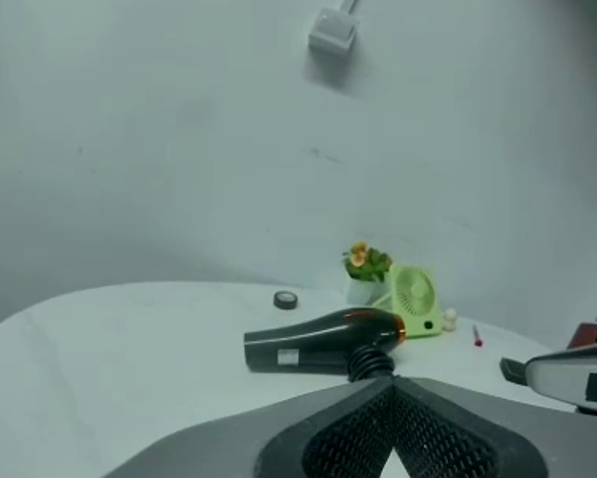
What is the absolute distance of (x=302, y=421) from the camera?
0.069m

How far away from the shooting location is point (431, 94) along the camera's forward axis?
47.7 centimetres

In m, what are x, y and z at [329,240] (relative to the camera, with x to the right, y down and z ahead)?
(0.071, 0.003, 0.563)

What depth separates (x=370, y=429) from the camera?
0.074 meters

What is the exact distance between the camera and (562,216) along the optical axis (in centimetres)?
54.8

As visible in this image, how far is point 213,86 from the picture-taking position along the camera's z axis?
1.587ft

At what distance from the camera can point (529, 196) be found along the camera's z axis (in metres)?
0.532

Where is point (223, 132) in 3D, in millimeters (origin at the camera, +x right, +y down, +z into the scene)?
(-164, -219, 507)

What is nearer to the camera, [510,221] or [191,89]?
[191,89]

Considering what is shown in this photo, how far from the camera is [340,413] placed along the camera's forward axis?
0.232 ft

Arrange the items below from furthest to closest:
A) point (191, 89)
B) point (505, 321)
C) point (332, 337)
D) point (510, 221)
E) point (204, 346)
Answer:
point (505, 321), point (510, 221), point (191, 89), point (204, 346), point (332, 337)

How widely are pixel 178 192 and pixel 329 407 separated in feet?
1.820

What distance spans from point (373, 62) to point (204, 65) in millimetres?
362

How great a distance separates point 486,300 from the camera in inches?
24.44

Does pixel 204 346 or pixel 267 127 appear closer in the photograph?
pixel 204 346

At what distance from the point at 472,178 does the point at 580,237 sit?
742 millimetres

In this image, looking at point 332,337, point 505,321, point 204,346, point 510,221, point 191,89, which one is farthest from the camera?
point 505,321

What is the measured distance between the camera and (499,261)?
58.6 centimetres

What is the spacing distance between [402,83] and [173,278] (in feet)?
2.273

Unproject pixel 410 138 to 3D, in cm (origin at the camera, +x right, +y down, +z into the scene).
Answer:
(24.9, -24.6, 50.6)

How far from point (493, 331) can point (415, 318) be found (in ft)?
0.976

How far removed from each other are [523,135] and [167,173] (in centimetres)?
94.8

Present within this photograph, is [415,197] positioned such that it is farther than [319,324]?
Yes
